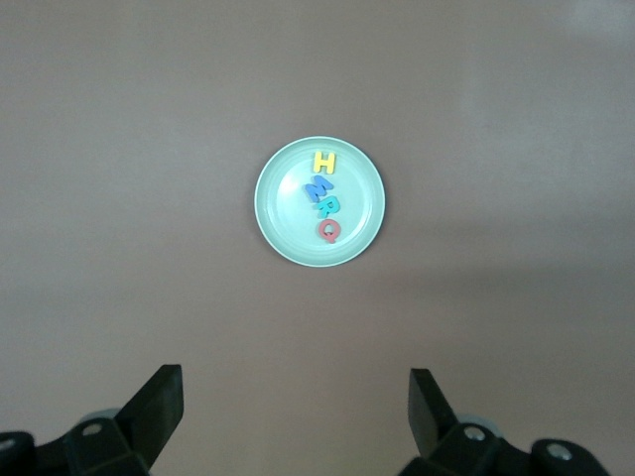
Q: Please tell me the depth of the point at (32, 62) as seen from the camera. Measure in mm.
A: 592 mm
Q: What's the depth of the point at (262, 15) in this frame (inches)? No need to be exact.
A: 23 in
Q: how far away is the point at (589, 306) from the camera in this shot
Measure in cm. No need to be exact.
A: 63 cm
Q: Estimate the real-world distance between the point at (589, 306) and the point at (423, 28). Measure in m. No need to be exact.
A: 0.52 m
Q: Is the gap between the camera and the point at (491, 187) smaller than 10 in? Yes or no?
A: no
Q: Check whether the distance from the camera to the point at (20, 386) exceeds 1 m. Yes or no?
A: no
